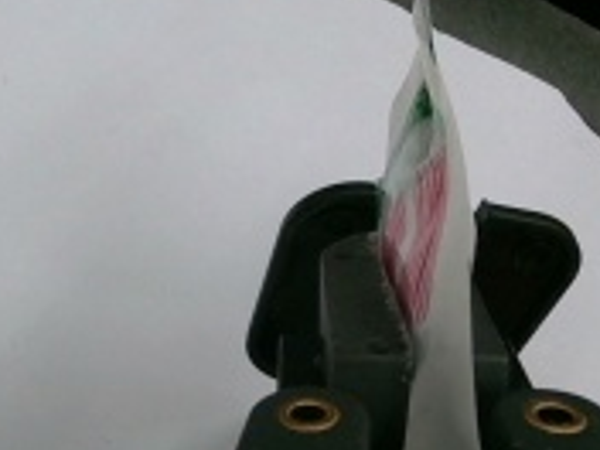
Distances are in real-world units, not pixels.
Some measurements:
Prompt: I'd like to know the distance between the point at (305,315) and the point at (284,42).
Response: Somewhere around 255 millimeters.

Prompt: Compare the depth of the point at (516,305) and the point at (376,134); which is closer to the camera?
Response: the point at (516,305)

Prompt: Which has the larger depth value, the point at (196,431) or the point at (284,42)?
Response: The more distant is the point at (284,42).

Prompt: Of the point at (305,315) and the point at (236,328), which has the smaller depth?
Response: The point at (305,315) is closer.

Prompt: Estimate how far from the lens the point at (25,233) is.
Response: Close to 315 millimeters.

